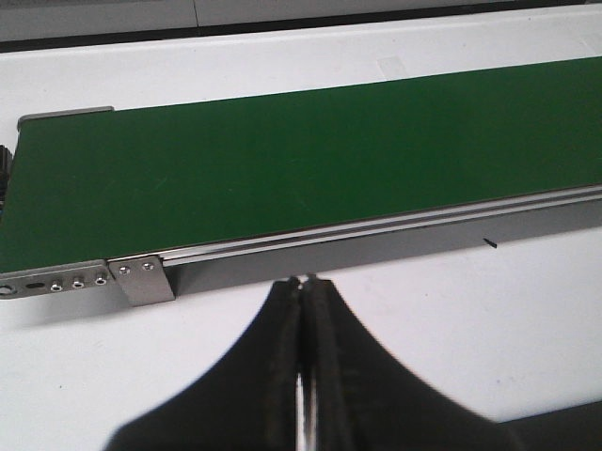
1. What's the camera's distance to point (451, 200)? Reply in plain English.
The scene depth at point (451, 200) is 35.4cm.
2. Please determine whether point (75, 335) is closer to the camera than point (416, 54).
yep
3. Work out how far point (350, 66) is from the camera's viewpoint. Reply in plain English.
The camera sees point (350, 66) at a depth of 55.9cm.
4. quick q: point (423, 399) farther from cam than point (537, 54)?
nope
